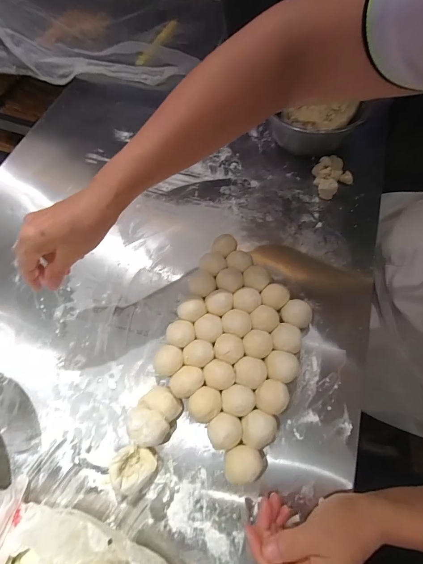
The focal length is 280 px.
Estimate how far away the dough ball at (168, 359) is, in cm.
40.3
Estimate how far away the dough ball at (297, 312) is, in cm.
42.3
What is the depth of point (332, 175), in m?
0.53
